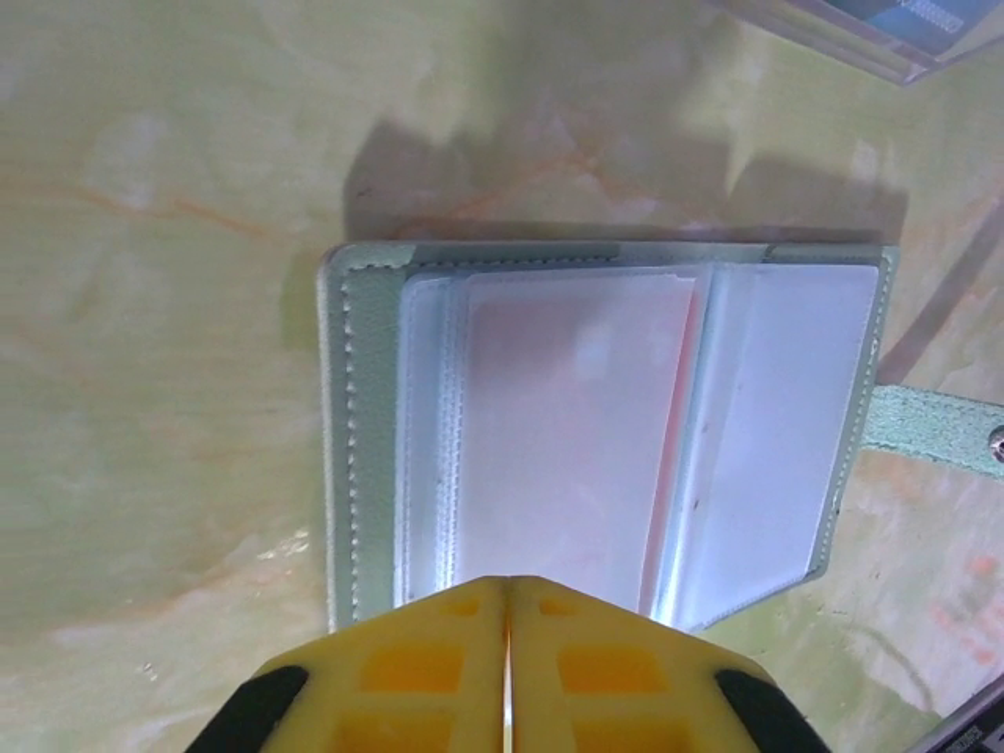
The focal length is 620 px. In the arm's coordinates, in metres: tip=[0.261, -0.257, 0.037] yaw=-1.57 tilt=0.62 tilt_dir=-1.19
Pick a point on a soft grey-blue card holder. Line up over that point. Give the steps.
Soft grey-blue card holder: pixel (353, 472)
Spot straight below the gripper: (451, 516)
Offset right in the picture ≈ -0.015 m
Offset up in the picture ≈ 0.010 m
Picture right, in the arm's axes = (cos(yaw), sin(yaw)) = (cos(-1.57), sin(-1.57)) = (0.001, -1.000)
Picture up, in the arm's axes = (-sin(yaw), cos(yaw)) = (1.000, 0.001)
Move = offset right × picture right + offset up × picture up = -0.015 × (0.001, -1.000) + 0.010 × (1.000, 0.001) = (0.010, 0.015) m
New position = tip + move = (0.261, -0.257) + (0.010, 0.015) = (0.271, -0.242) m
Length of the move = √(0.010² + 0.015²) = 0.018 m
Lined up before moving (within 0.02 m)? 0.018 < 0.02, so yes
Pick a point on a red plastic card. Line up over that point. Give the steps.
Red plastic card: pixel (581, 425)
Spot straight below the gripper: (451, 516)
Offset right in the picture ≈ 0.028 m
Offset up in the picture ≈ 0.012 m
Picture right, in the arm's axes = (cos(yaw), sin(yaw)) = (cos(-1.57), sin(-1.57)) = (0.001, -1.000)
Picture up, in the arm's axes = (-sin(yaw), cos(yaw)) = (1.000, 0.001)
Move = offset right × picture right + offset up × picture up = 0.028 × (0.001, -1.000) + 0.012 × (1.000, 0.001) = (0.012, -0.028) m
New position = tip + move = (0.261, -0.257) + (0.012, -0.028) = (0.273, -0.285) m
Length of the move = √(0.012² + (-0.028)²) = 0.030 m
Lined up before moving (within 0.02 m)? 0.030 ≥ 0.02, so no
